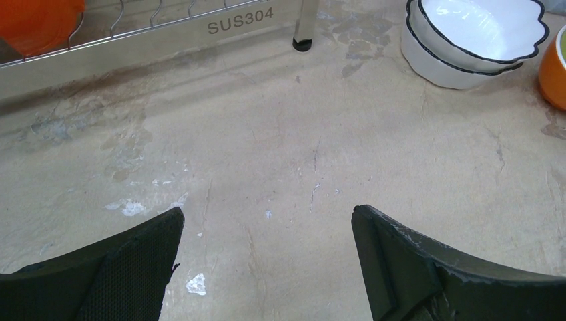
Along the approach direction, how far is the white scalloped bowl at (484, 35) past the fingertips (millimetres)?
258 mm.

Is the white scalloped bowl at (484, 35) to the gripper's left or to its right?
Right.

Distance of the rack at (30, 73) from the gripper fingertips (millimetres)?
235 mm.

